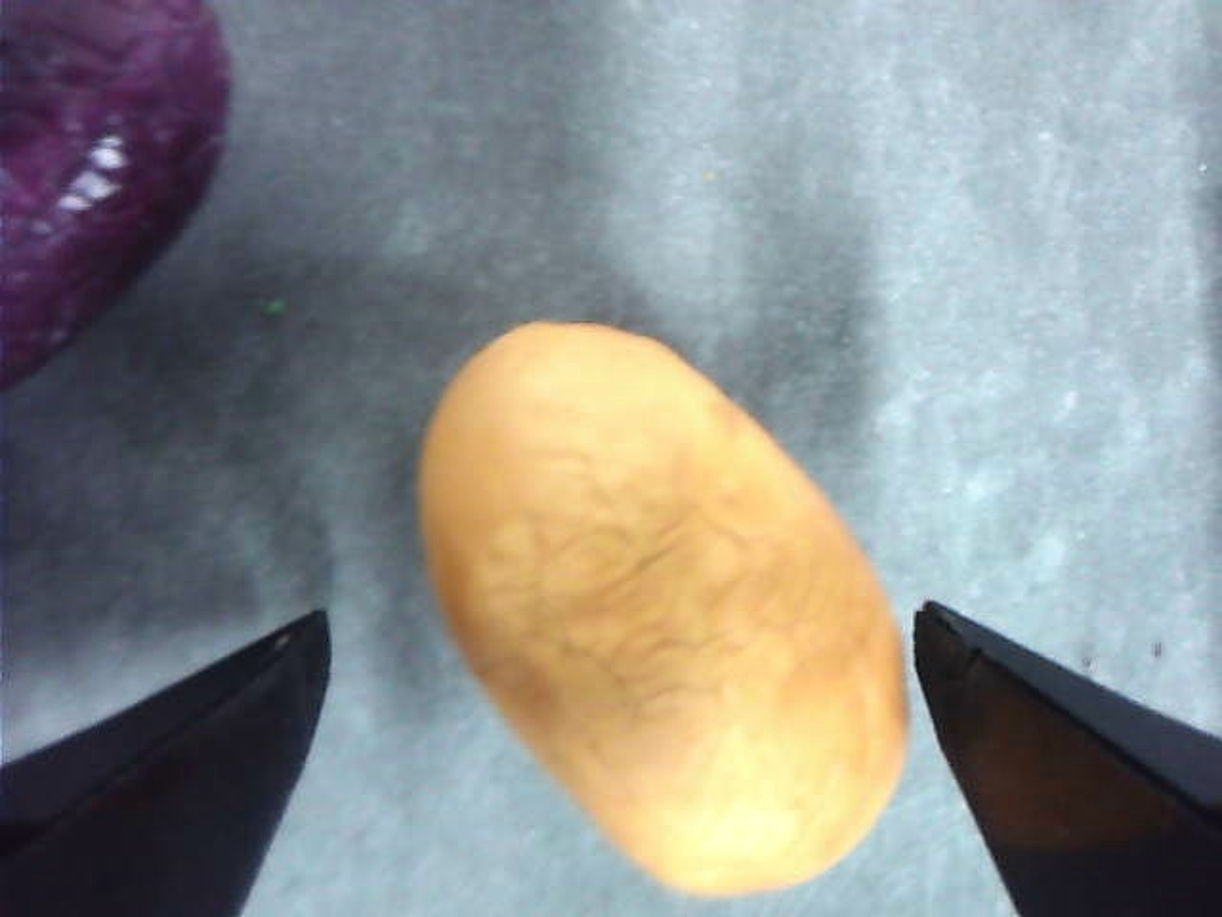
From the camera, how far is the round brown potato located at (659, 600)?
Its depth is about 10.9cm.
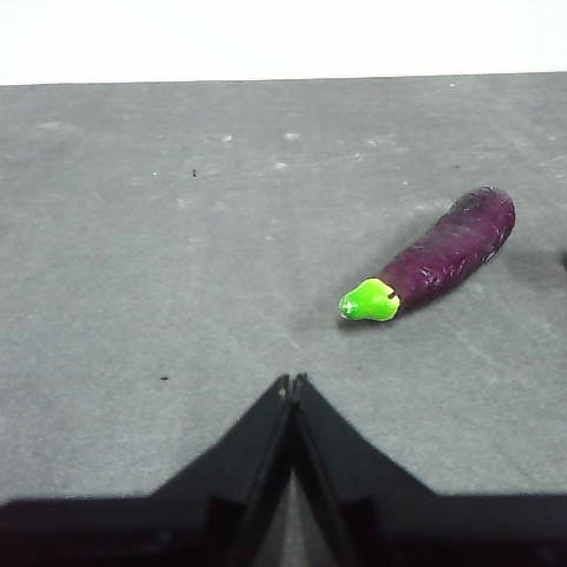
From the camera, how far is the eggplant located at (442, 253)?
Its depth is about 31.5cm.
